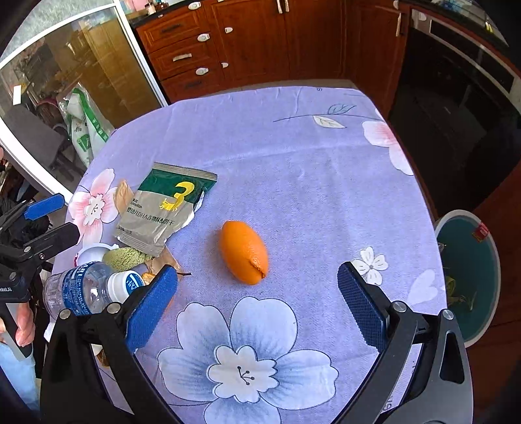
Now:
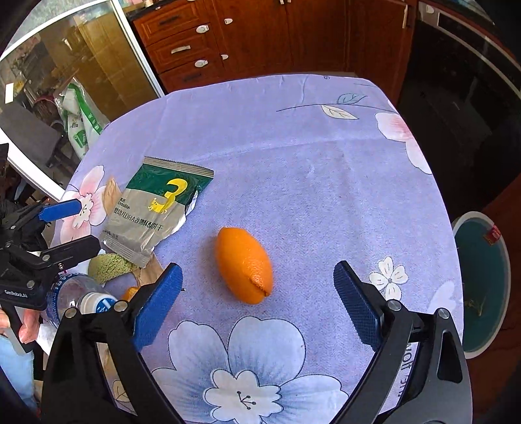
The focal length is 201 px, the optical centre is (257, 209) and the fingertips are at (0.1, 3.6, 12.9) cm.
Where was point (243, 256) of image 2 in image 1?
[243, 245]
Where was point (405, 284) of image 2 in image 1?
[386, 271]
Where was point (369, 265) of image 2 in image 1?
[351, 253]
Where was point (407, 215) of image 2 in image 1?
[388, 212]
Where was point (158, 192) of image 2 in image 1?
[168, 193]
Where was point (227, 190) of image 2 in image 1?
[229, 191]
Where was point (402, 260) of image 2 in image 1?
[382, 250]
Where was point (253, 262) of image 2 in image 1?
[252, 249]
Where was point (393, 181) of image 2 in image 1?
[376, 182]
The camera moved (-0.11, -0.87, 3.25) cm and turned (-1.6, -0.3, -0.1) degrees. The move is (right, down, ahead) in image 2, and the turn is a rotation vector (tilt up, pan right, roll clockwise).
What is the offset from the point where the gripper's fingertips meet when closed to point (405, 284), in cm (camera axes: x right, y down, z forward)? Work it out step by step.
In image 1: (386, 271)
Lens distortion: too large to triangulate
Depth by eye ~ 12.8 cm
Right of the camera ~ 12.7 cm
Down from the camera ~ 6.4 cm
From the fingertips = (right, down, depth) - fingertips = (12.7, 6.4, 12.8) - (0.1, 3.6, 12.9) = (12.6, 2.8, -0.1) cm
Between the fingers? no
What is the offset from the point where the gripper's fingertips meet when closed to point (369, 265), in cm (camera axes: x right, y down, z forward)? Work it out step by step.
In image 1: (351, 253)
Lens distortion: too large to triangulate
Depth by eye ~ 14.3 cm
Right of the camera ~ 9.3 cm
Down from the camera ~ 4.6 cm
From the fingertips = (right, down, depth) - fingertips = (9.3, 4.6, 14.3) - (0.1, 3.6, 12.9) = (9.2, 1.0, 1.4) cm
Between the fingers? no
